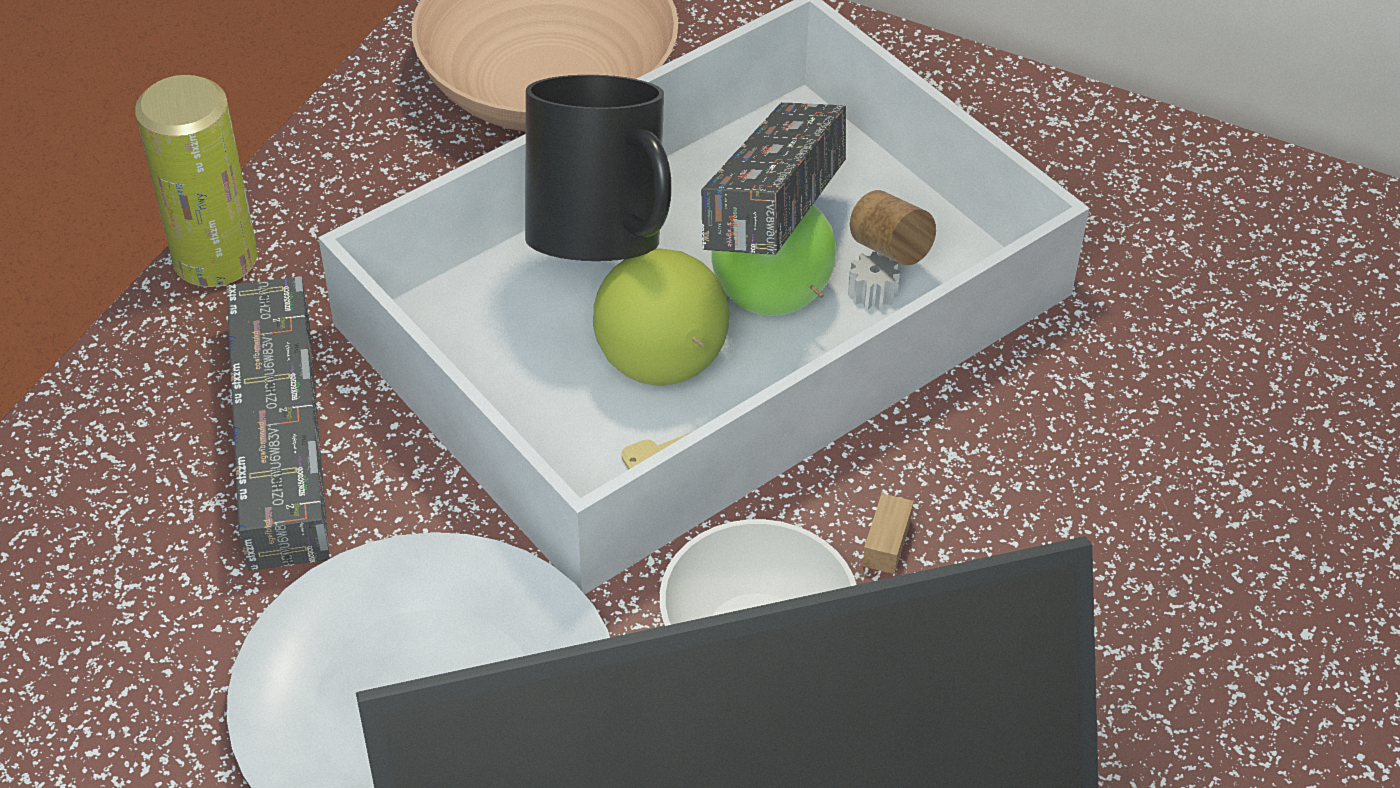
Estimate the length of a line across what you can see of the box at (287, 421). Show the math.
True span ~ 4.7 cm
Opposite edges: (234, 427), (317, 419)
Apparent span = sqrt((317 - 234)**2 + (427 - 419)**2) = 83 px
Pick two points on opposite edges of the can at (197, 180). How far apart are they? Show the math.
True span ~ 5.1 cm
Opposite edges: (155, 191), (240, 170)
Apparent span = sqrt((240 - 155)**2 + (191 - 170)**2) = 88 px
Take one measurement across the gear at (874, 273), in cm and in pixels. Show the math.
True span ~ 3.3 cm
Opposite edges: (871, 305), (876, 253)
Apparent span = sqrt((876 - 871)**2 + (305 - 253)**2) = 52 px
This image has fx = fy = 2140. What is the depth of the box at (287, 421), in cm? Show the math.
Distance from the camera = focal length * true span / apparent span = 2140 * 4.7 / 83 = 121.2 cm
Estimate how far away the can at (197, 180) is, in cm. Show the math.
Distance from the camera = focal length * true span / apparent span = 2140 * 5.1 / 88 = 124.0 cm
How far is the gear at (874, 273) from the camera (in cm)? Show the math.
Distance from the camera = focal length * true span / apparent span = 2140 * 3.3 / 52 = 135.8 cm
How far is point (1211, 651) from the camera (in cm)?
117.0
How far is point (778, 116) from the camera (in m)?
1.319
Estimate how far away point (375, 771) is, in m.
0.926
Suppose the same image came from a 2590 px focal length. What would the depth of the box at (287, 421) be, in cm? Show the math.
Distance from the camera = focal length * true span / apparent span = 2590 * 4.7 / 83 = 146.7 cm
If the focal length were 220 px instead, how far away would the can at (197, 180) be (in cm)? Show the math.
Distance from the camera = focal length * true span / apparent span = 220 * 5.1 / 88 = 12.8 cm
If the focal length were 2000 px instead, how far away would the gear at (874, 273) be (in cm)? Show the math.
Distance from the camera = focal length * true span / apparent span = 2000 * 3.3 / 52 = 126.9 cm
